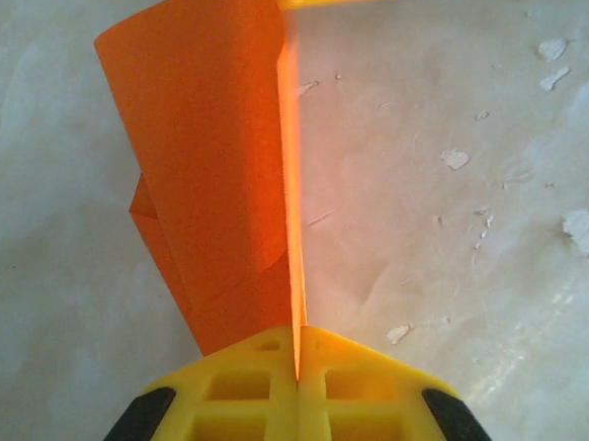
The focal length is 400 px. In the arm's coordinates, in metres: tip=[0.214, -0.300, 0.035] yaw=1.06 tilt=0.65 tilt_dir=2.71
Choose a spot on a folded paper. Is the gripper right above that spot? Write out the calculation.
Folded paper: pixel (212, 157)
Spot straight below the gripper: (303, 333)
Offset right in the picture ≈ -0.028 m
Offset up in the picture ≈ 0.052 m
Picture right, in the arm's axes = (cos(yaw), sin(yaw)) = (cos(1.06), sin(1.06)) = (0.489, 0.872)
Picture up, in the arm's axes = (-sin(yaw), cos(yaw)) = (-0.872, 0.489)
Move = offset right * picture right + offset up * picture up = -0.028 * (0.489, 0.872) + 0.052 * (-0.872, 0.489) = (-0.059, 0.001) m
Goal = tip + move = (0.214, -0.300) + (-0.059, 0.001) = (0.155, -0.299) m
Distance to move = sqrt((-0.059)^2 + 0.001^2) = 0.059 m
Lined up (within 0.02 m)? 0.059 >= 0.02, so no
